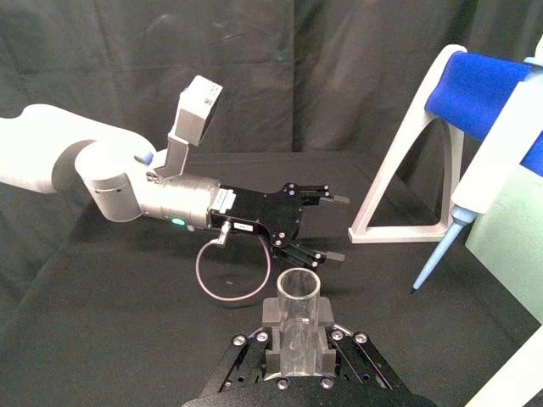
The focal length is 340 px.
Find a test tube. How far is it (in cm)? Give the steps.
Pixel: (299, 284)
Edge pixels: (279, 322), (317, 322)
Size in the image = 317 - 279 = 38 px
Actual size ≈ 1.6 cm
Distance from the camera = focal length * actual size / size in the image = 340 * 1.6 / 38 = 14.3 cm
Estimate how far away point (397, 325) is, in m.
0.387
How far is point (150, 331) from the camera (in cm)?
36.3
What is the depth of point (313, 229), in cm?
53.9
